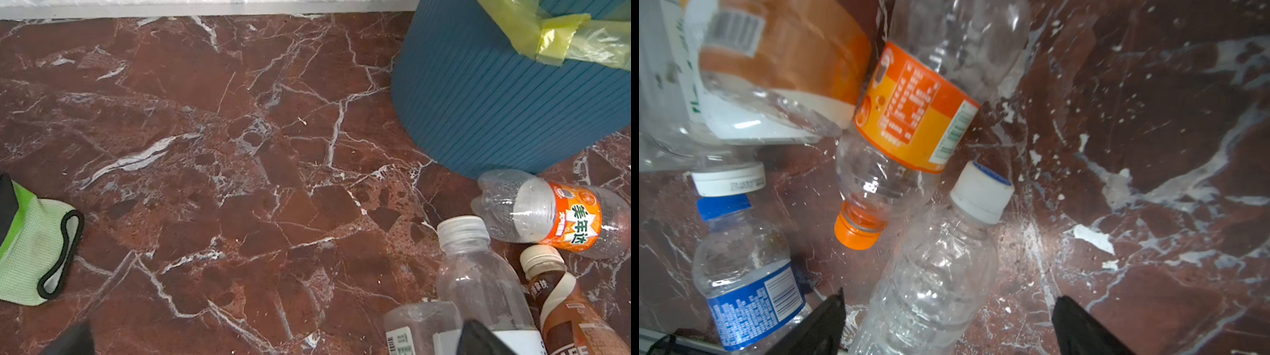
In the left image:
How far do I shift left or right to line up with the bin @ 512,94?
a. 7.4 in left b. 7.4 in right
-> b. 7.4 in right
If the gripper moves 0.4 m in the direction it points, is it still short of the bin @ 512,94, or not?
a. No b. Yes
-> a. No
